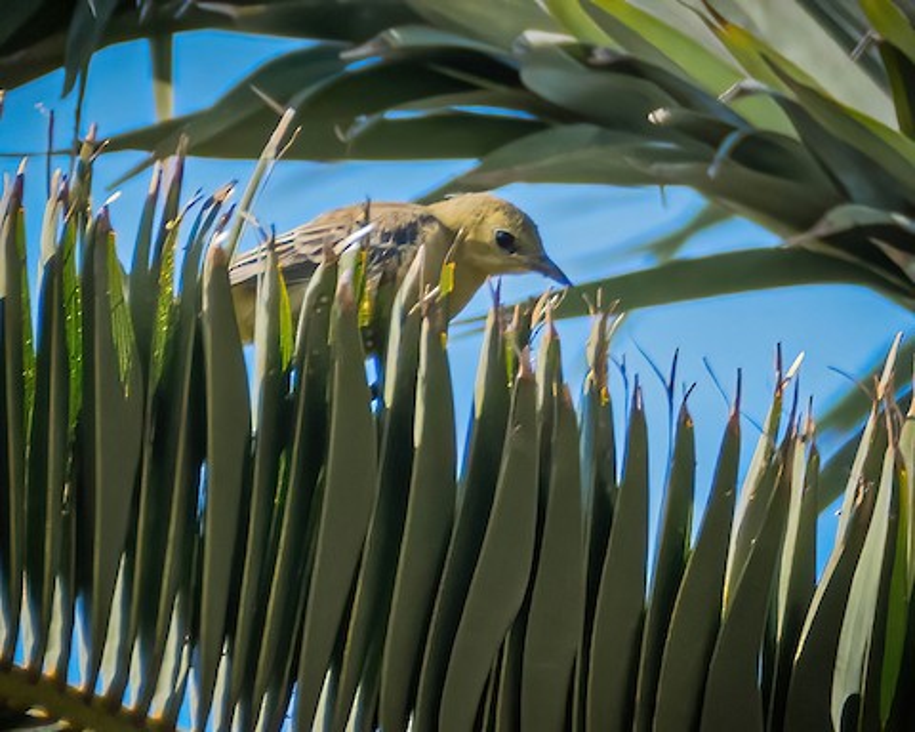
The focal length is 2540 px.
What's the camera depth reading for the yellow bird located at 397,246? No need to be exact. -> 74 centimetres
